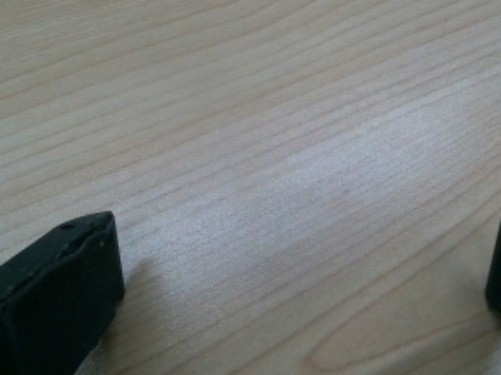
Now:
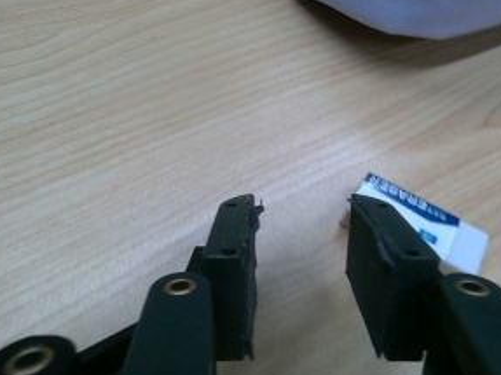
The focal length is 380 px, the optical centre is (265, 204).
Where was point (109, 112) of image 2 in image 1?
[336, 75]
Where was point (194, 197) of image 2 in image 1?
[460, 174]
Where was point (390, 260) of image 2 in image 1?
on the gripper
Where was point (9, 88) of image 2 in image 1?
[221, 48]
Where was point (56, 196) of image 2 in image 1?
[305, 168]
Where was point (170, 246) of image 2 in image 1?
[447, 230]
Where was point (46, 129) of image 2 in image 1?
[273, 94]
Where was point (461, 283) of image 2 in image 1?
on the gripper
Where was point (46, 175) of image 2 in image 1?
[287, 145]
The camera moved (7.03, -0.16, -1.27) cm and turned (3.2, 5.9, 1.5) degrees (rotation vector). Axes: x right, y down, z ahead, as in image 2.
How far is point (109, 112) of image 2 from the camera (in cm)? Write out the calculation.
Same point in image 1: (336, 75)
Lens distortion: small
Without the rotation = (336, 75) rotated by (-3.2, -5.9, -1.5) degrees = (292, 99)
Parallax in x = 292 - 109 = 183 px
Pixels from centre = 292 - 265 = 27 px
Depth = (focal length * move right - pixels from centre * move ahead) / parallax = (380 * 7.03 - 27 * (-1.27)) / 183 = (2671.4 - (-34.29)) / 183 = 2705.69 / 183 = 14.8 cm
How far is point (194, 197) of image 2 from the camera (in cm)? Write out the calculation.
Same point in image 1: (460, 174)
Lens distortion: small
Without the rotation = (460, 174) rotated by (-3.2, -5.9, -1.5) degrees = (412, 192)
Parallax in x = 412 - 194 = 218 px
Pixels from centre = 412 - 265 = 147 px
Depth = (focal length * move right - pixels from centre * move ahead) / parallax = (380 * 7.03 - 147 * (-1.27)) / 218 = (2671.4 - (-186.69)) / 218 = 2858.09 / 218 = 13.1 cm
